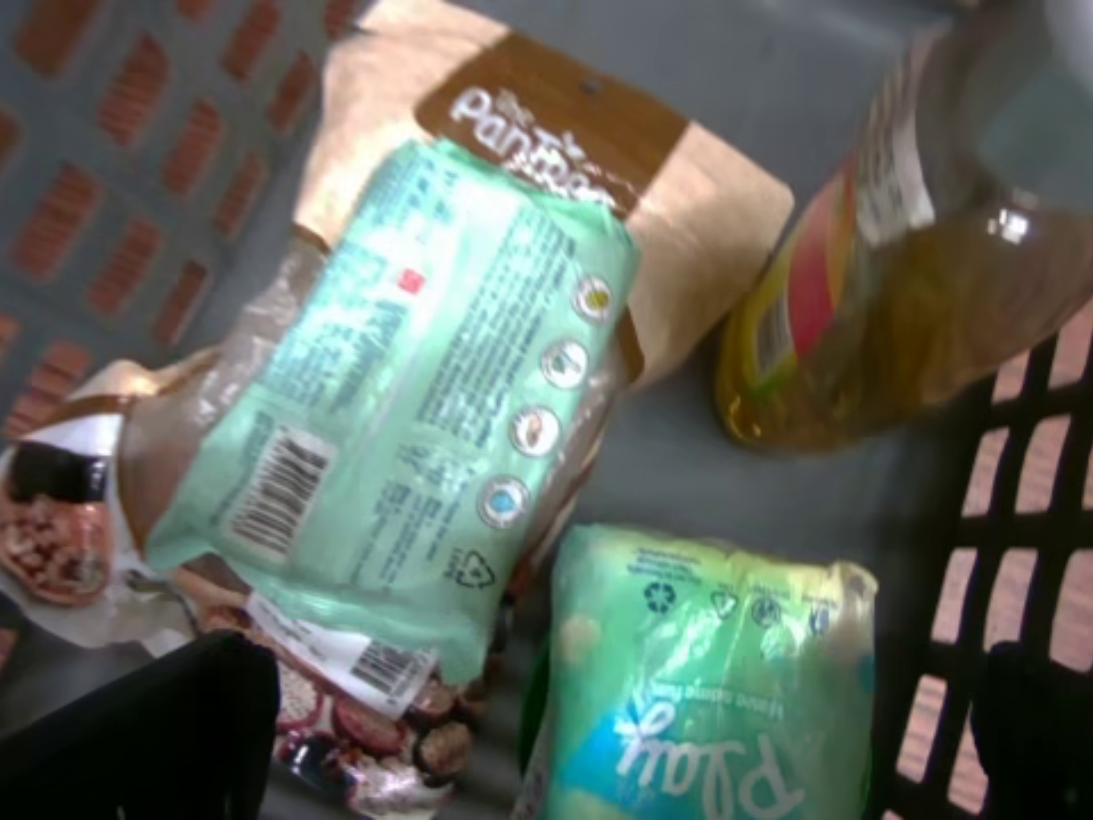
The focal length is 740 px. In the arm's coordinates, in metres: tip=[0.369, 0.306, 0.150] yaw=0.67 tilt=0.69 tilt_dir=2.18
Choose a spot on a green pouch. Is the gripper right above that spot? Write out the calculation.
Green pouch: at (374, 463)
Going straight down, the gripper lands at: (604, 662)
Error right in the image ≈ -0.052 m
Error up in the image ≈ 0.039 m
Image right, in the arm's axes = (cos(yaw), sin(yaw)) = (cos(0.67), sin(0.67)) = (0.784, 0.621)
Image up, in the arm's axes = (-sin(yaw), cos(yaw)) = (-0.621, 0.784)
Move = error right · image right + error up · image up = -0.052 · (0.784, 0.621) + 0.039 · (-0.621, 0.784) = (-0.065, -0.002) m
Target = tip + move = (0.369, 0.306) + (-0.065, -0.002) = (0.304, 0.304) m
Length of the move = √((-0.065)² + (-0.002)²) = 0.065 m
Lined up (within 0.02 m)? 0.065 ≥ 0.02, so no
